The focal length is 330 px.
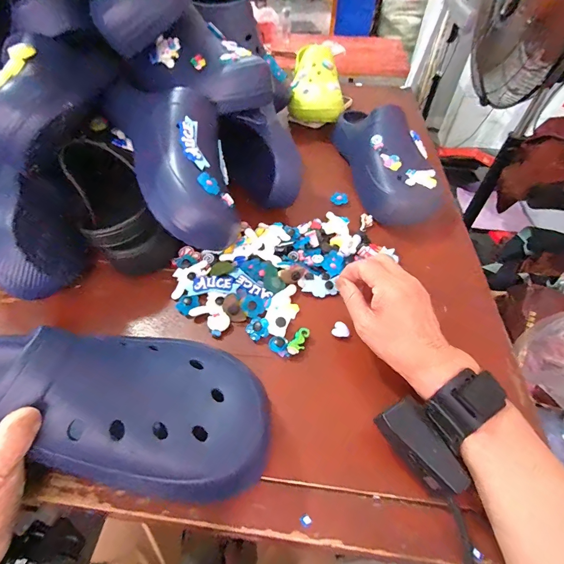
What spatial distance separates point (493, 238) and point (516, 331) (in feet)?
2.946

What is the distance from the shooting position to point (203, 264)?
400 millimetres

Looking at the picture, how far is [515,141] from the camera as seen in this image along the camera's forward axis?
1.013m

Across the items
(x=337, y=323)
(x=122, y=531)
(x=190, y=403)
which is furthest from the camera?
(x=122, y=531)

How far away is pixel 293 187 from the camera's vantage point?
0.459 m

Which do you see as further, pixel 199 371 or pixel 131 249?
pixel 131 249

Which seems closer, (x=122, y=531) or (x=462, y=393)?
(x=462, y=393)

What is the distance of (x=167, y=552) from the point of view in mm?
577

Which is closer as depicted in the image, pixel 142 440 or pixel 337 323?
pixel 142 440

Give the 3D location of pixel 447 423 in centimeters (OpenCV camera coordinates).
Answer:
(12.8, 11.0, 25.4)

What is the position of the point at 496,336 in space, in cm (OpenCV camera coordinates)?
(23.1, 5.9, 35.3)

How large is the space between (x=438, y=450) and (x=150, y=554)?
0.526 meters

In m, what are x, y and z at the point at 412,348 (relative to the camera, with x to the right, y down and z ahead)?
(0.109, 0.055, 0.274)

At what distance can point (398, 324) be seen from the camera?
0.916 feet

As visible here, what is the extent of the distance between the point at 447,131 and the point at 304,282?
232.0 centimetres

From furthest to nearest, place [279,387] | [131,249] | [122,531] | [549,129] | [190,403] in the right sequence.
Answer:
[549,129], [122,531], [131,249], [279,387], [190,403]

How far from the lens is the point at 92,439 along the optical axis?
21.3 centimetres

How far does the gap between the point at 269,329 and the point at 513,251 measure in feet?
4.587

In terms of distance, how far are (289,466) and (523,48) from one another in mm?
1067

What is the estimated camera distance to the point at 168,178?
1.126 feet

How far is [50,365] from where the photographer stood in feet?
0.679

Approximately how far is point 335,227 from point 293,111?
0.327 meters

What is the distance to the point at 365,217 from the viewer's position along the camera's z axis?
0.463 metres
